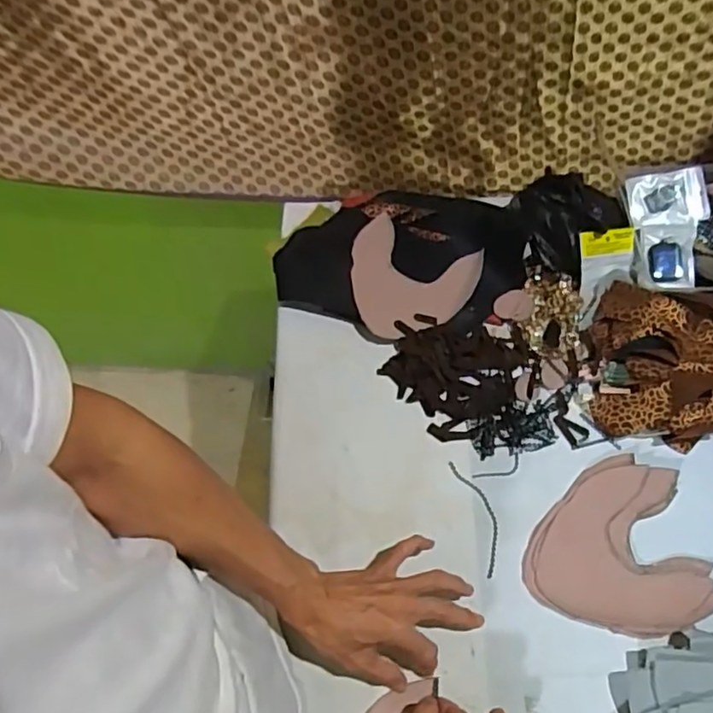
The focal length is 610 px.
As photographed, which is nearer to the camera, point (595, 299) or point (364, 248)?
point (595, 299)

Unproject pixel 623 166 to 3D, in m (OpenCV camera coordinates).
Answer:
(0.409, -0.288, 0.885)

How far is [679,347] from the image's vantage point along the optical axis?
0.652 m

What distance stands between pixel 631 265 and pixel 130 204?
0.831 metres

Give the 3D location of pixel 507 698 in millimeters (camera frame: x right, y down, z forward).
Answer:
(150, 336, 571)

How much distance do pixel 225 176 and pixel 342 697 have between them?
0.766 m

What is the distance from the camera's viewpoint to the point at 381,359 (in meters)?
0.749

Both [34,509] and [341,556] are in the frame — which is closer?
[34,509]

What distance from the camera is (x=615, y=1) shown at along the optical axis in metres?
0.679

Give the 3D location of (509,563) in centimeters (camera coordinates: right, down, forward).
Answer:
(16.4, 22.2, 62.4)

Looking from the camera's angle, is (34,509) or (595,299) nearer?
(34,509)

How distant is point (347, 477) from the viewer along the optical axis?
0.686m

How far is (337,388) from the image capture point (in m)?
0.744

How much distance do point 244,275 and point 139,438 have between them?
0.923 metres

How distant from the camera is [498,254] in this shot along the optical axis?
780 millimetres

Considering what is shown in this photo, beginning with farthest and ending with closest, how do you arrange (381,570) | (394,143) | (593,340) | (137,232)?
(137,232)
(394,143)
(593,340)
(381,570)

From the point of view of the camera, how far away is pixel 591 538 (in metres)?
0.623

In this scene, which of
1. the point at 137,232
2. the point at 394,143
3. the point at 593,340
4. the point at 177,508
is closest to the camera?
the point at 177,508

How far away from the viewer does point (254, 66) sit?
82.6cm

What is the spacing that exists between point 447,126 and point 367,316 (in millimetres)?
323

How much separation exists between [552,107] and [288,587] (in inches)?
27.49

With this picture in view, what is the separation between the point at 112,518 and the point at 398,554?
0.280 m

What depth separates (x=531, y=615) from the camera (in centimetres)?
60.0
